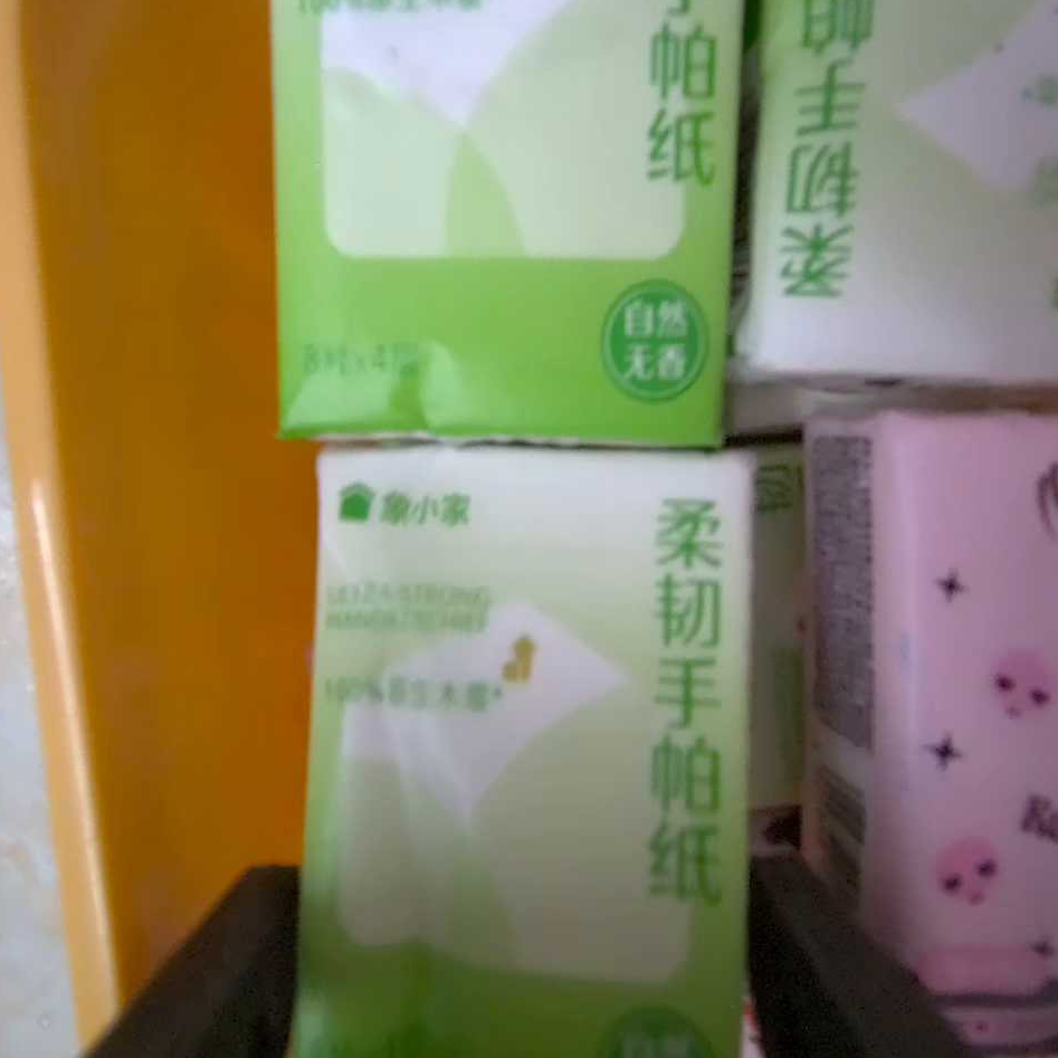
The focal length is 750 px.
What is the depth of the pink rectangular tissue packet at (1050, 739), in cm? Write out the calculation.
Actual size: about 7.0 cm
Edge pixels: (1048, 1051), (1053, 416)
Size in pixels = sqrt((1053 - 1048)^2 + (1051 - 416)^2) = 635 px
Distance = focal length * actual size / size in pixels = 750 * 7.0 / 635 = 8.3 cm
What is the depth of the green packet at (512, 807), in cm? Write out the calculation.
Actual size: about 4.9 cm
Edge pixels: (308, 801), (745, 814)
Size in pixels = sqrt((745 - 308)^2 + (814 - 801)^2) = 437 px
Distance = focal length * actual size / size in pixels = 750 * 4.9 / 437 = 8.4 cm
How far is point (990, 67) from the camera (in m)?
0.081
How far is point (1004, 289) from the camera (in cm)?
8.2
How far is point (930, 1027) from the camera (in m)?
0.068
